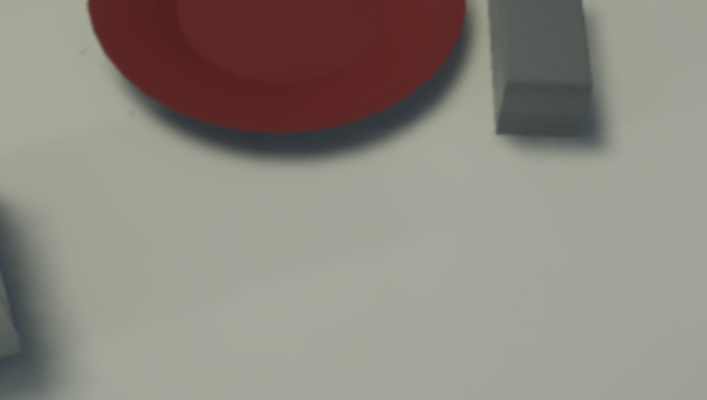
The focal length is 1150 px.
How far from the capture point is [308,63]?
49.0 cm

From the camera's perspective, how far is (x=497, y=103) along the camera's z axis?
18.57 inches

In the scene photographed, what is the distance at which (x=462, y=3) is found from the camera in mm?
497

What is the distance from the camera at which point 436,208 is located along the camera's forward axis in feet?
1.495

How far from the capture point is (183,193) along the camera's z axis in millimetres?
457

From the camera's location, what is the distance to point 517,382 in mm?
415

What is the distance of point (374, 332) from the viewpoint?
1.395 ft

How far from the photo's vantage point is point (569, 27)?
46.3 centimetres
